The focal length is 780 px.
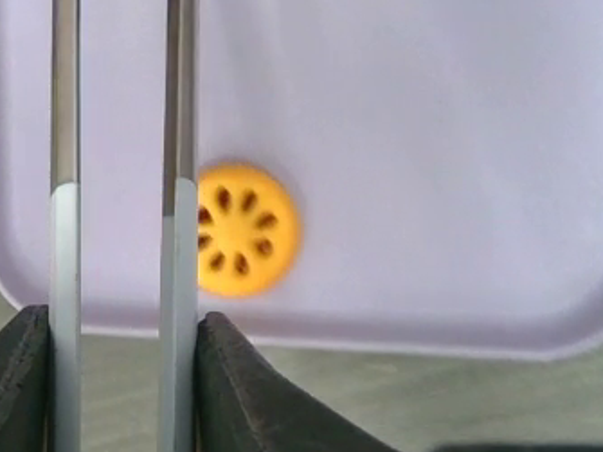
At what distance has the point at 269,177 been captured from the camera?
0.262 metres

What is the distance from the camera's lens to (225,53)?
26.6 centimetres

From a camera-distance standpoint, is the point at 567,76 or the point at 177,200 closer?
the point at 177,200

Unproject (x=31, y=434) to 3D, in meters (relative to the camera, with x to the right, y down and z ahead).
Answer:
(-0.035, 0.028, 0.098)

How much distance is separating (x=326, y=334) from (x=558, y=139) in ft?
0.311

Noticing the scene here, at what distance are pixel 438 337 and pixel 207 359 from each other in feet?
0.539

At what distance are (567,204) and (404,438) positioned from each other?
94 mm

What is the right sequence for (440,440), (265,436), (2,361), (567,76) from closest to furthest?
(265,436) < (2,361) < (567,76) < (440,440)

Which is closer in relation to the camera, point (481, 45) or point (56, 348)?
point (56, 348)

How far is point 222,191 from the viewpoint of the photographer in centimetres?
26.8

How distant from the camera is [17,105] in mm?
273

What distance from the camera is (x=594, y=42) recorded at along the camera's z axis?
257 millimetres

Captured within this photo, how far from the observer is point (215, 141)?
10.61 inches

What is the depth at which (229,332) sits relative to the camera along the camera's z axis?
0.421ft

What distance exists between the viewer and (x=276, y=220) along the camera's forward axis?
0.263 metres

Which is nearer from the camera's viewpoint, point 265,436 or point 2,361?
point 265,436

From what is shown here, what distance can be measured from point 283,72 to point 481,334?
0.350 feet

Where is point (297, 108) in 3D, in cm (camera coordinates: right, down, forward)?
(-0.2, -3.9, 26.6)

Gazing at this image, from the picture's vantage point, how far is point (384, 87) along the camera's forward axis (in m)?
0.263

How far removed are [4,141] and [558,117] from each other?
186 millimetres

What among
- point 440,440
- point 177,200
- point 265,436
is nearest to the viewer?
point 265,436

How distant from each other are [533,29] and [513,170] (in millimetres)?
43

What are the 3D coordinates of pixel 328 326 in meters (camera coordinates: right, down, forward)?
(0.008, 0.034, 0.273)
